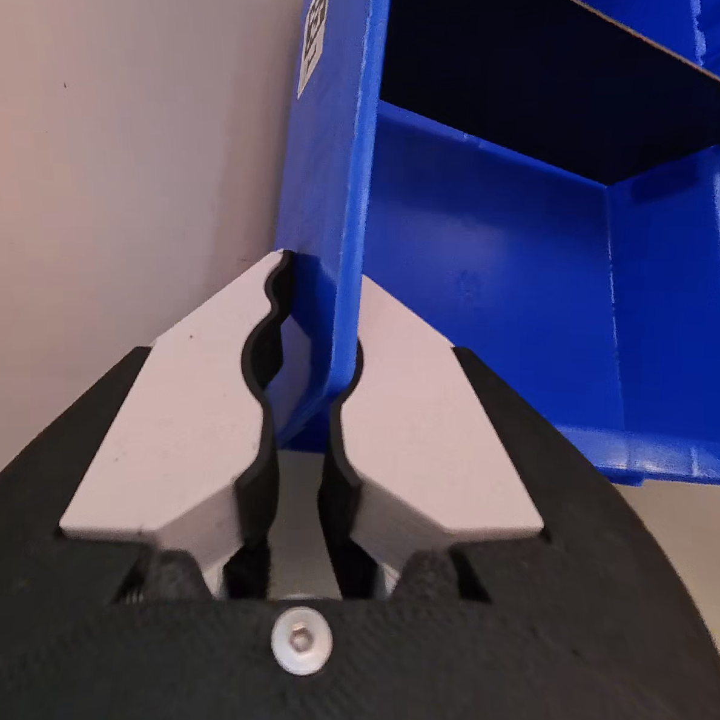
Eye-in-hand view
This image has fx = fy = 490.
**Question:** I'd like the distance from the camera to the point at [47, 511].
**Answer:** Around 2.5 in.

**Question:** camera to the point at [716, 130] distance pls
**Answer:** Around 8.4 in.

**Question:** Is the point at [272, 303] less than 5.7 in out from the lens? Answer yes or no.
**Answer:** Yes.

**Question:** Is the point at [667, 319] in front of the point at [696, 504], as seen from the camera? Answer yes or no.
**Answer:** Yes.

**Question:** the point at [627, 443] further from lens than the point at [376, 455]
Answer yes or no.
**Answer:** Yes.

